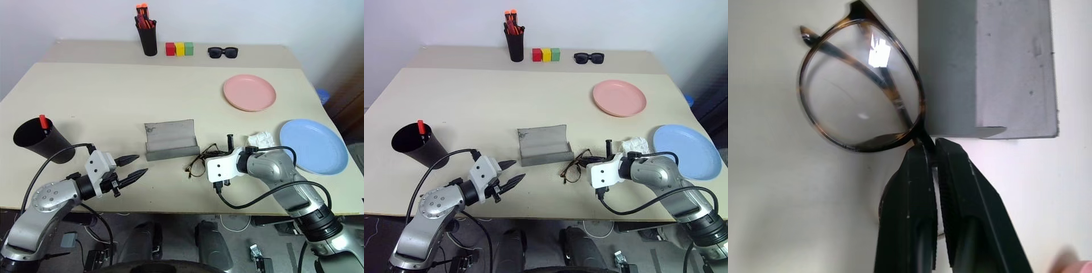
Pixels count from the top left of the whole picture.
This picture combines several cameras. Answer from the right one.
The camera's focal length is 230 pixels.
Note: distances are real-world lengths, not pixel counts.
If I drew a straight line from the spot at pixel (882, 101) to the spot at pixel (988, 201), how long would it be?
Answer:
Close to 0.068m.
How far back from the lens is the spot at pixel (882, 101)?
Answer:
Roughly 0.110m.
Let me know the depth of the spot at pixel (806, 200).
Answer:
Maybe 0.089m.
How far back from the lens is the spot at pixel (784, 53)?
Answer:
Around 0.086m.
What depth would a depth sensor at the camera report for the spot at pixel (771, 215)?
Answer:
It's about 0.081m away.
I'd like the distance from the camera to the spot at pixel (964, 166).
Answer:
Its depth is about 0.072m.
